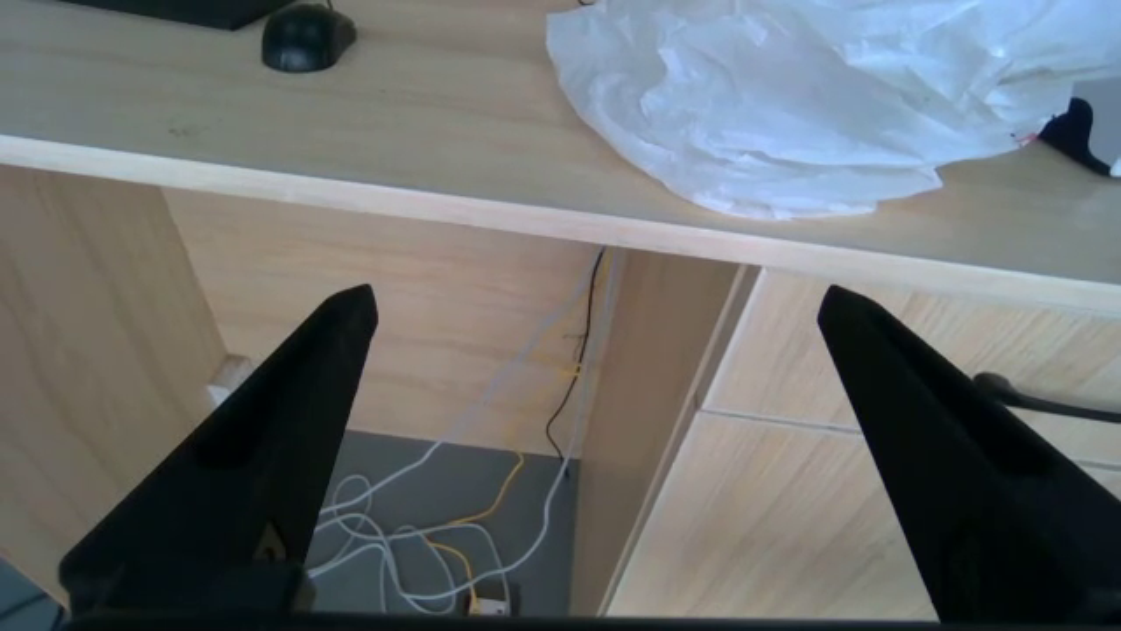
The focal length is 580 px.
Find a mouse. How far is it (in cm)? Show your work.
Pixel: (309, 37)
Endpoints: (263, 38), (354, 38)
Apparent size = 354 − 263 = 91 px
Physical size ≈ 6.4 cm
Distance = focal length × physical size ÷ apparent size = 580 × 6.4 ÷ 91 = 40.8 cm
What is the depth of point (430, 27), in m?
0.478
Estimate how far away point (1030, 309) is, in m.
0.301
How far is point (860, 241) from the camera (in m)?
0.288
